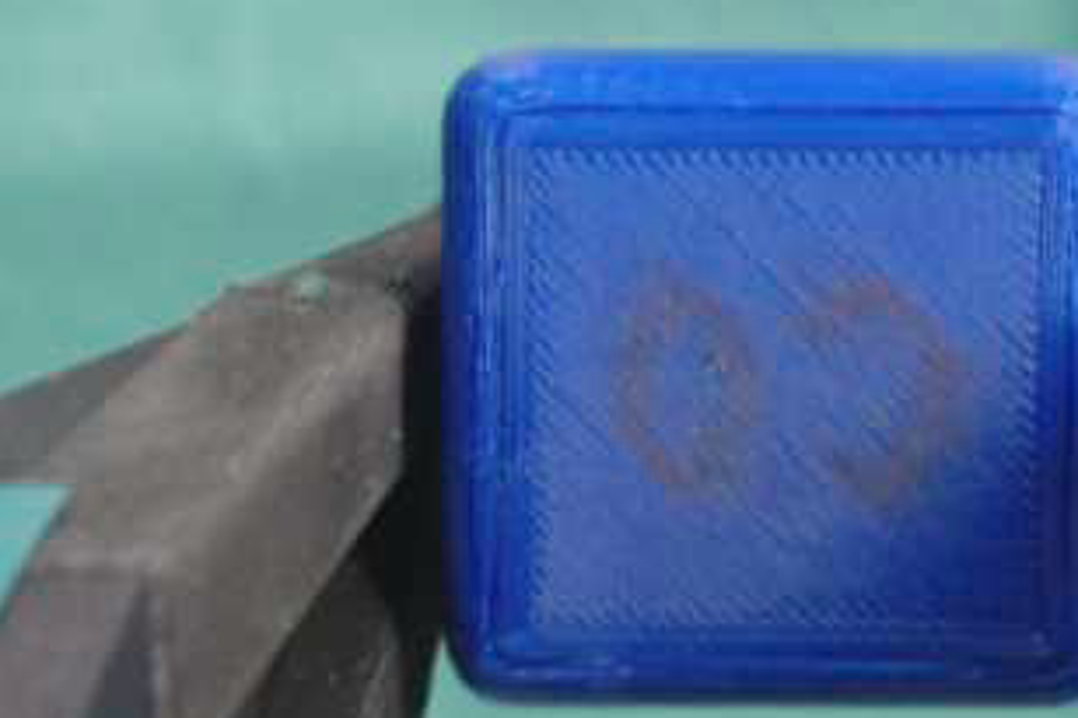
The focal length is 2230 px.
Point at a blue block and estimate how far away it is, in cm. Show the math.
Position in the image: (789, 309)
Opposite edges: (781, 693), (786, 56)
Size in pixels = sqrt((786 - 781)^2 + (693 - 56)^2) = 637 px
Physical size ≈ 3.9 cm
Depth = focal length * physical size / size in pixels = 2230 * 3.9 / 637 = 13.7 cm
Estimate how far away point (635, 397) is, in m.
0.14
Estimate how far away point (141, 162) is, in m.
0.40
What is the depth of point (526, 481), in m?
0.14
